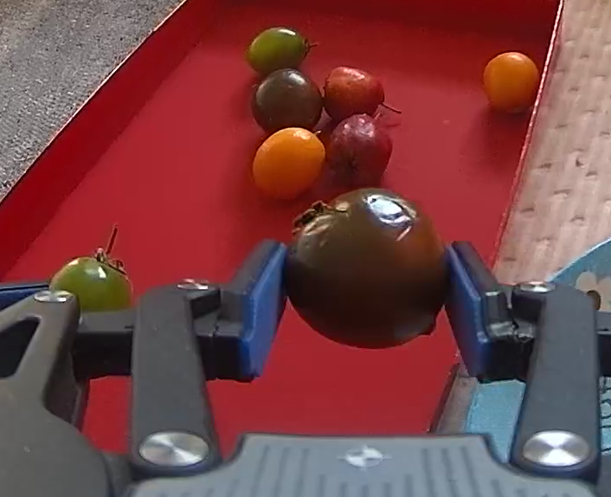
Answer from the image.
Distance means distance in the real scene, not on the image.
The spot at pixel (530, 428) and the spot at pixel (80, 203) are 12.9 inches apart.
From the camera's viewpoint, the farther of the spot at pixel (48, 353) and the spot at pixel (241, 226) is the spot at pixel (241, 226).
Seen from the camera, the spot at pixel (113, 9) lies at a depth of 19.7 inches.
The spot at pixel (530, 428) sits 2.6 inches from the camera.
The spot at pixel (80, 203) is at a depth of 13.9 inches.
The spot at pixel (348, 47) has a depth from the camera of 15.4 inches.
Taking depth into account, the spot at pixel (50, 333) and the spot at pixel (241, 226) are 9.5 inches apart.
